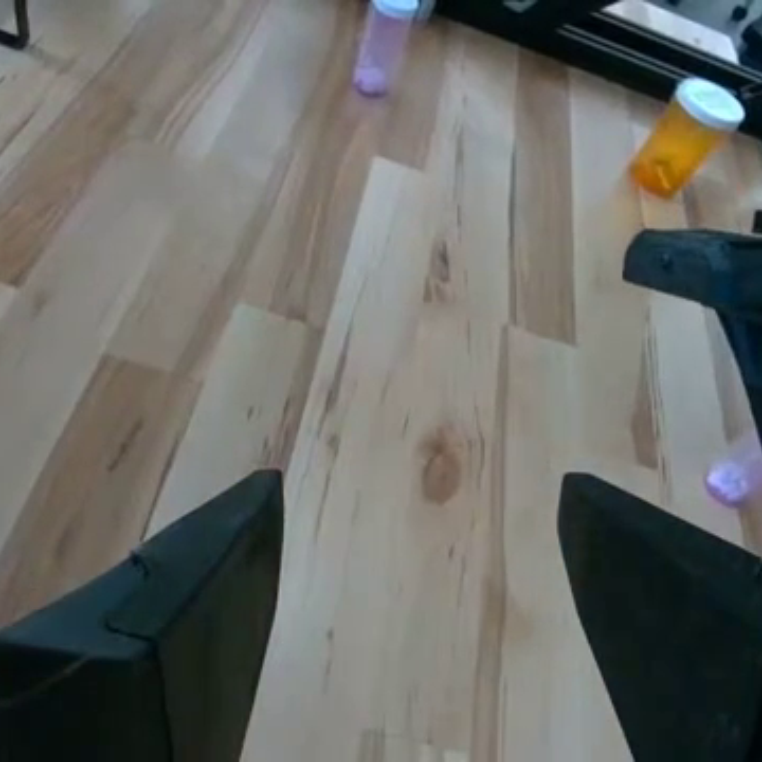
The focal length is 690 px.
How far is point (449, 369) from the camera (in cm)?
34.3
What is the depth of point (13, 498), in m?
0.252
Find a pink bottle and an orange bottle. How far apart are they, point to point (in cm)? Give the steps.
Pink bottle: pixel (384, 49), depth ≈ 43.4 cm
Orange bottle: pixel (703, 115), depth ≈ 43.9 cm
Gap in the image plane ≈ 21.0 cm
Depth gap = 43.9 - 43.4 = 0.5 cm
Distance = sqrt(gap in the image plane^2 + depth gap^2) = sqrt(21.0^2 + 0.5^2) = 21.0 cm
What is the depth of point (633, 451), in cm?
34.7
